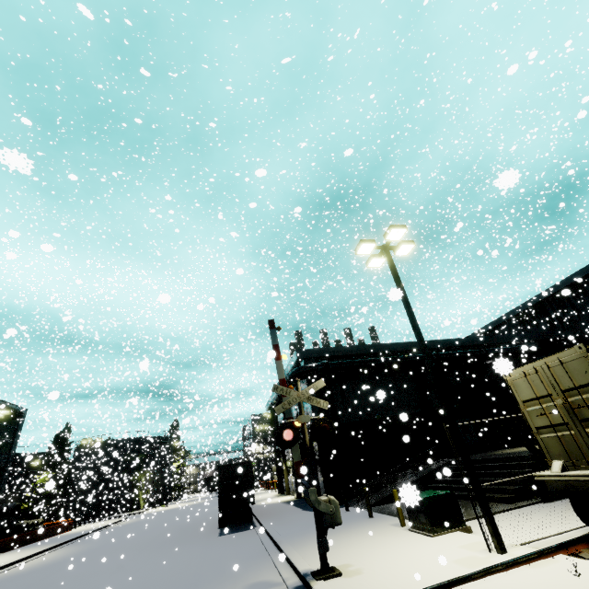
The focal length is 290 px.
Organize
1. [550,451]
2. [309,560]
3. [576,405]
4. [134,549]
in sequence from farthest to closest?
[134,549] → [309,560] → [550,451] → [576,405]

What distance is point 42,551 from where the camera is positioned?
21891mm

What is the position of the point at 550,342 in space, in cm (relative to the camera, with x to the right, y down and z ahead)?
(2635, 497, 3028)

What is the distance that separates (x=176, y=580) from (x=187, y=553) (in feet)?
15.2

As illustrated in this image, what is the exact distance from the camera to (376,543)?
9.80 metres

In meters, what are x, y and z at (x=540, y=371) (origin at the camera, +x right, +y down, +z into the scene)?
(6.81, 2.12, 8.14)

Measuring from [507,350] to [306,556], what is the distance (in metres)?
26.1

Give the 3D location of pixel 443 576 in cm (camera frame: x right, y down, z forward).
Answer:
(331, 628, 655)

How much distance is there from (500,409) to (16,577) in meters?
31.8

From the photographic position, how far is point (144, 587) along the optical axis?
10.3 metres

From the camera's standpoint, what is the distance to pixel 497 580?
597cm

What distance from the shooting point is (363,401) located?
23.6 meters

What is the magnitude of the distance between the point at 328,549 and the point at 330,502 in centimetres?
106

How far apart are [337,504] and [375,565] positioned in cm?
166

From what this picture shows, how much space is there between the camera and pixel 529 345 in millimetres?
28109

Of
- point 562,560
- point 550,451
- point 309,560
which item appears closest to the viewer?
point 562,560

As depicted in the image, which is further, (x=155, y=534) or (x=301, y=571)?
(x=155, y=534)

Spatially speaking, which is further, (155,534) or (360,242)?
(155,534)

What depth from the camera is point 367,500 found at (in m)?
14.2

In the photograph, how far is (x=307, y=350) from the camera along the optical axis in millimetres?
23922

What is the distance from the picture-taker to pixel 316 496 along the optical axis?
830cm

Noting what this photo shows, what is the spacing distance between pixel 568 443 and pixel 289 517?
628 inches
